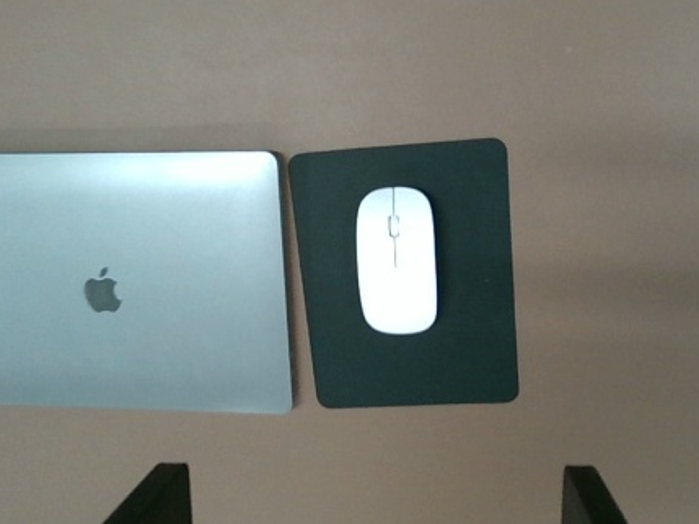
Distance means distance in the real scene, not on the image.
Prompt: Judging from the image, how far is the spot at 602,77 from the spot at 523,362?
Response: 8.7 in.

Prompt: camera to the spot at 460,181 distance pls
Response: 18.2 in.

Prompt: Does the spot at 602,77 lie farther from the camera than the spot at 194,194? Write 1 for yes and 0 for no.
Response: 0

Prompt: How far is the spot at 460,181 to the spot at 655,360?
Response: 8.1 in.

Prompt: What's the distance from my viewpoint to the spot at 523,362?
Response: 19.1 in.

